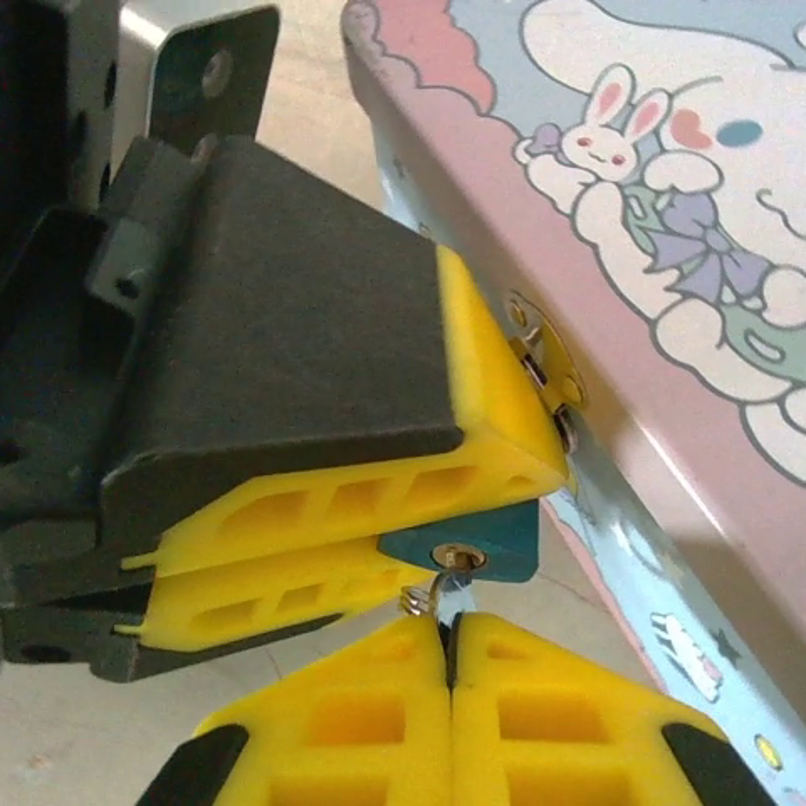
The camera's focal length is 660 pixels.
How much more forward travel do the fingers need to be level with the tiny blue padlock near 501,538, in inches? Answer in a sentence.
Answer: Looking down the gripper's axis, the fingertips are behind the tiny blue padlock near 501,538 by 0.4 inches.
